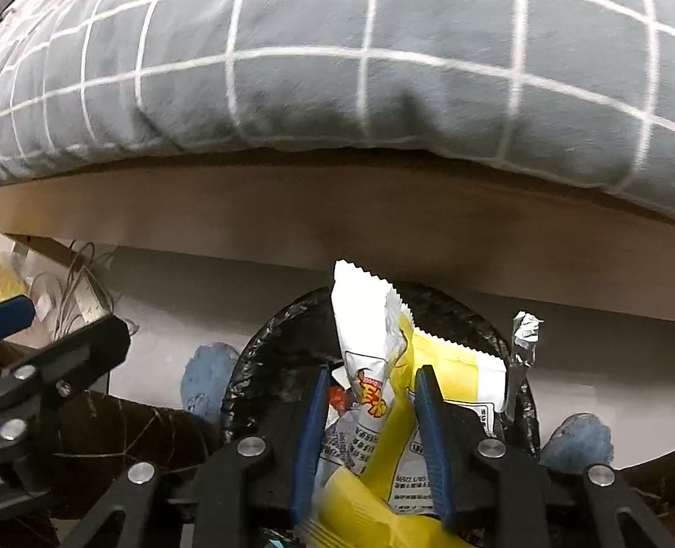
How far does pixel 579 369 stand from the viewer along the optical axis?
0.469 m

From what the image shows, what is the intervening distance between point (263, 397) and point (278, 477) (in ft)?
0.937

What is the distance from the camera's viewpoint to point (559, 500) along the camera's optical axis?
2.21 inches

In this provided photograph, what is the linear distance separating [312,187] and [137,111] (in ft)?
0.335

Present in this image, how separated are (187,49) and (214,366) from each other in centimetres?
51.6

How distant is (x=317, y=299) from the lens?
0.329 meters

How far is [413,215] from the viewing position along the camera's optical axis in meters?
0.205

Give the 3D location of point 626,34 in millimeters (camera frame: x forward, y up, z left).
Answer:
(71, 80, -90)

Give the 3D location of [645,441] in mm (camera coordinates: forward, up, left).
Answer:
(398, -275, -501)

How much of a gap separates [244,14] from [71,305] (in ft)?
2.855

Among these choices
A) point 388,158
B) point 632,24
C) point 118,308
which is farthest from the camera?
point 118,308

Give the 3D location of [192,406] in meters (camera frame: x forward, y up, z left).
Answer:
(0.534, -0.210, 0.238)

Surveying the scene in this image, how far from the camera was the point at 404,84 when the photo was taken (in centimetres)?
10.3

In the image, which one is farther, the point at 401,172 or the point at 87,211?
the point at 87,211

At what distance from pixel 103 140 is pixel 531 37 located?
19.3cm

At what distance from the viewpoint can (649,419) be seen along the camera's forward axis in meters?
0.409

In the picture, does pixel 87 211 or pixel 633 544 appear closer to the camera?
pixel 633 544

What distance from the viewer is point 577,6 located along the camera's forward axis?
7.4cm

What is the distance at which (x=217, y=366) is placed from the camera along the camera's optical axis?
0.553 meters

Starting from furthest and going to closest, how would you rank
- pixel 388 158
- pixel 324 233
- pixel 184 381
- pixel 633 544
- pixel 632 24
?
1. pixel 184 381
2. pixel 324 233
3. pixel 388 158
4. pixel 632 24
5. pixel 633 544

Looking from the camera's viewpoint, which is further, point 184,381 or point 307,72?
point 184,381

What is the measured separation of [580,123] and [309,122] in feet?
0.298

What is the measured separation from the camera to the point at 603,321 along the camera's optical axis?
48.4 centimetres
